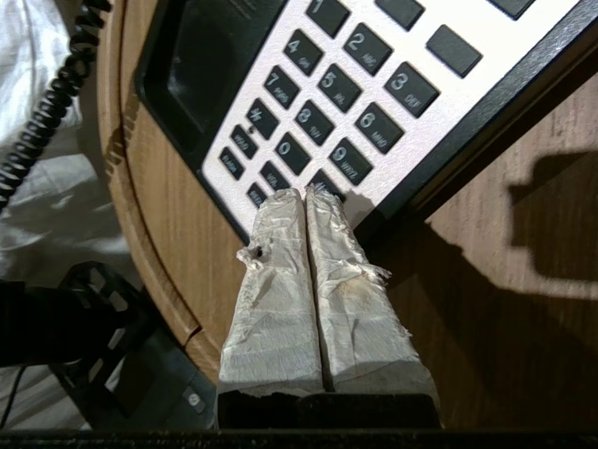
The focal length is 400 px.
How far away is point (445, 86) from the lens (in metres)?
0.117

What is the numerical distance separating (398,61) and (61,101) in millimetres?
234

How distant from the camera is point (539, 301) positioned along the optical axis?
15.3 cm

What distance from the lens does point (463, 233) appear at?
0.539 ft

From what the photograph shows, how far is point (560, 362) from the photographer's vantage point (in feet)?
0.499

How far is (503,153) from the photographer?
15.1 centimetres

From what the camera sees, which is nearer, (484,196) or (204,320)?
(484,196)

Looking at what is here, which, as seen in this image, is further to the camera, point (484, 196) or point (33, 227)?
point (33, 227)

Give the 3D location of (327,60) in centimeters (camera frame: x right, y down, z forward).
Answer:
(0.9, -5.6, 13.7)

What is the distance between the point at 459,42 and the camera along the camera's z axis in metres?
0.113

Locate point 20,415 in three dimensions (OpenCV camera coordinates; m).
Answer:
(-0.480, 0.329, 0.646)

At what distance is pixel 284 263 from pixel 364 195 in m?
0.056

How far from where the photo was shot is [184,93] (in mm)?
228

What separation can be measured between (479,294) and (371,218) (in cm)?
6.1

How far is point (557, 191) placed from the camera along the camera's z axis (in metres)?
0.144

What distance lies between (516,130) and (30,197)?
0.488m

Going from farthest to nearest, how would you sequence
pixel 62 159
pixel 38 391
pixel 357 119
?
pixel 38 391 > pixel 62 159 > pixel 357 119

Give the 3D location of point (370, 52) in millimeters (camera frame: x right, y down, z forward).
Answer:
(22, -54, 127)

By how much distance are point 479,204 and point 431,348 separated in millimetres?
66

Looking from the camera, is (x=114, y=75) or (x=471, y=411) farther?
(x=114, y=75)

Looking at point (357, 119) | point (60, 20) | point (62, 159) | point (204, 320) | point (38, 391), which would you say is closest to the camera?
point (357, 119)

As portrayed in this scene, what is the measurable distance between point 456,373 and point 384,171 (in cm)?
9.9

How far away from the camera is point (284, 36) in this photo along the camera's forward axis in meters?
0.146
